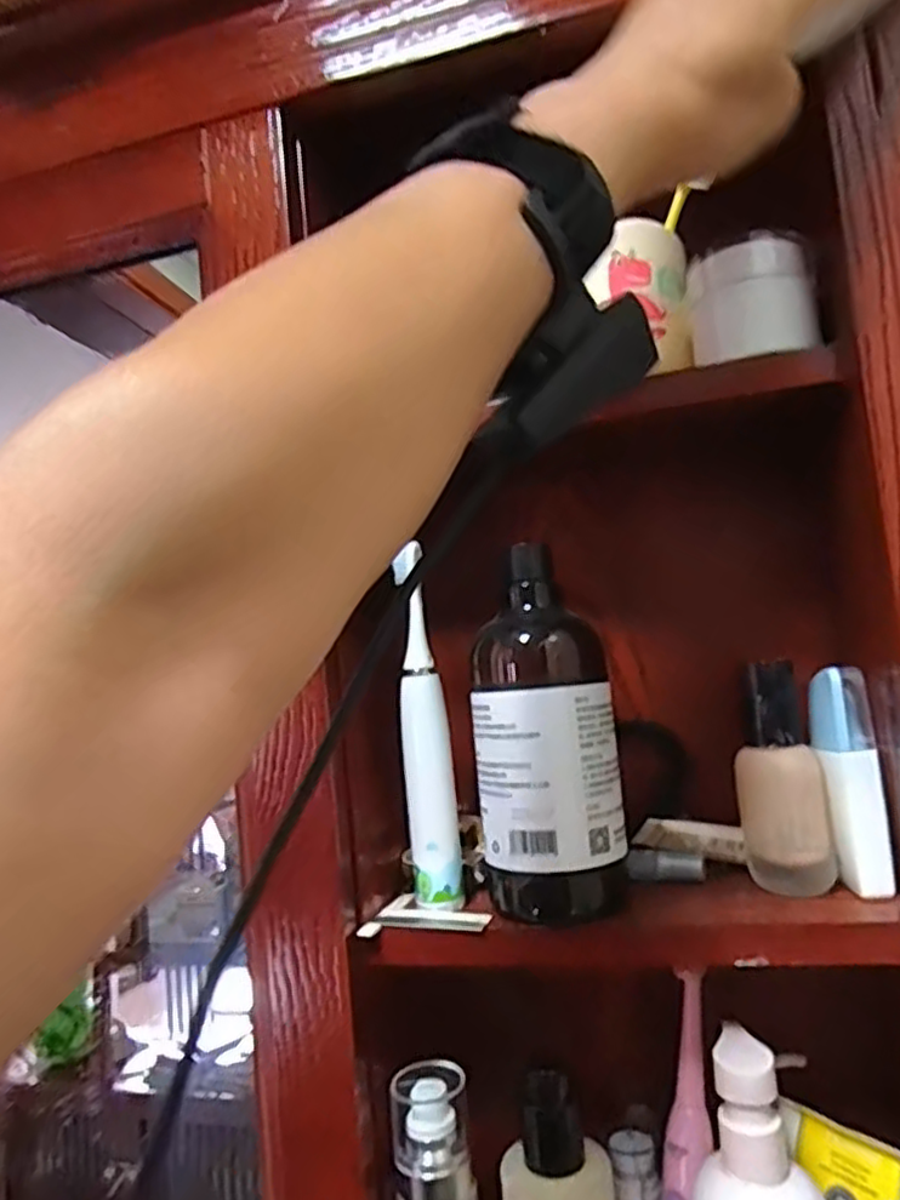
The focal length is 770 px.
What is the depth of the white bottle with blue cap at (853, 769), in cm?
35.3
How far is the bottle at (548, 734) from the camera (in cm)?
37.6
